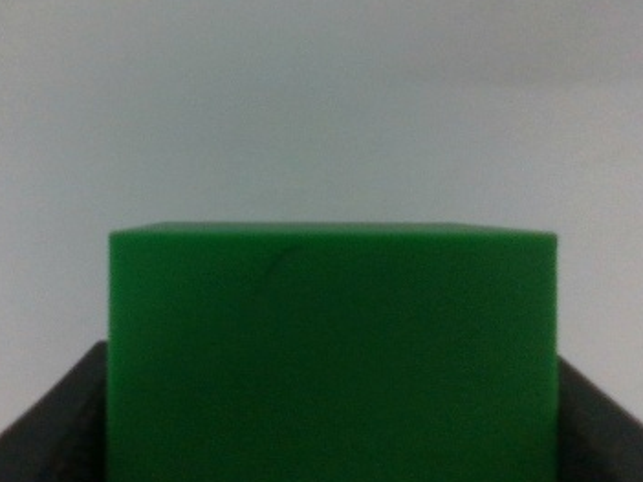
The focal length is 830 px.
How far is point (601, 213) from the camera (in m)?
0.274
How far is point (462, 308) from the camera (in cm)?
10.1
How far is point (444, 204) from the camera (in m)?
0.276
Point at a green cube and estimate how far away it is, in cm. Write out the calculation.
Location: (332, 363)
Opposite edges: (108, 372), (555, 372)
Apparent size = 555 - 108 = 447 px
Real size: about 5.4 cm
Depth = focal length * real size / apparent size = 830 * 5.4 / 447 = 10.0 cm
